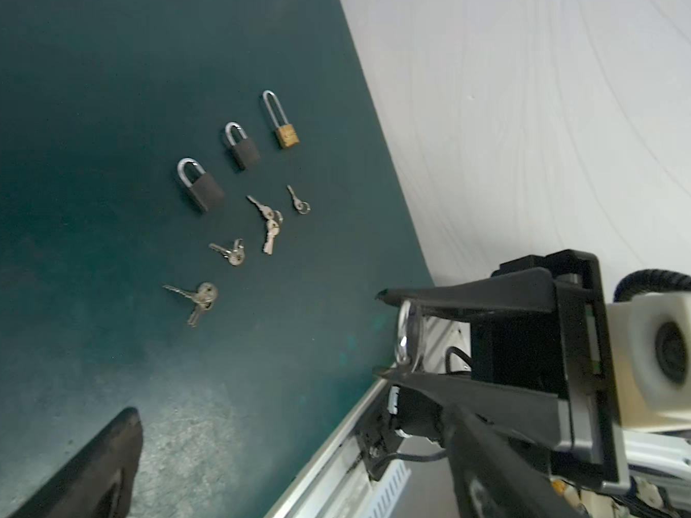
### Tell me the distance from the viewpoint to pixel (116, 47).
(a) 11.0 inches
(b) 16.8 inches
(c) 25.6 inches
(a) 11.0 inches

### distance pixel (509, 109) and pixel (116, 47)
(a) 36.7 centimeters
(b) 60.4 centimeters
(b) 60.4 centimeters

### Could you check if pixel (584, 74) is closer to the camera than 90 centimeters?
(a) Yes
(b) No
(a) Yes

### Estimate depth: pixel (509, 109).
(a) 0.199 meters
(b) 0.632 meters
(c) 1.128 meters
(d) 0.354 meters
(b) 0.632 meters

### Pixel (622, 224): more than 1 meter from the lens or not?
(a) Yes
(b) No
(b) No

